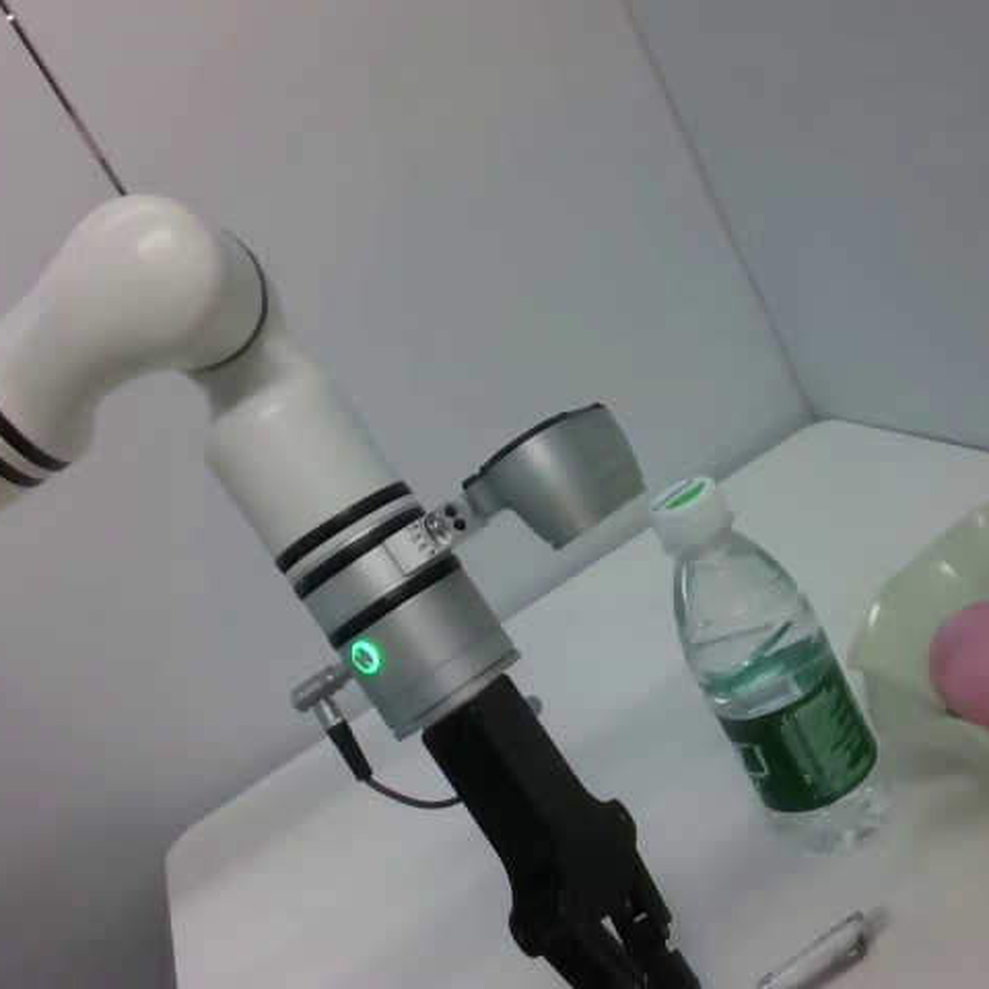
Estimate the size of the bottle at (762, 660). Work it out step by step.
Actual size ≈ 18.0 cm
Opposite edges: (671, 486), (858, 842)
Apparent size = √((858 - 671)² + (842 - 486)²) = 402 px
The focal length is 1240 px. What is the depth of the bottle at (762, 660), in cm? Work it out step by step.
Depth = focal length × actual size / apparent size = 1240 × 18.0 / 402 = 55.5 cm
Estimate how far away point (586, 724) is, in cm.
76.0
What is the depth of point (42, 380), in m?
0.437
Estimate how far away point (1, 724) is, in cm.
84.4
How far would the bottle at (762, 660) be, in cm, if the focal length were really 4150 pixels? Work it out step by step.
Depth = focal length × actual size / apparent size = 4150 × 18.0 / 402 = 185.8 cm
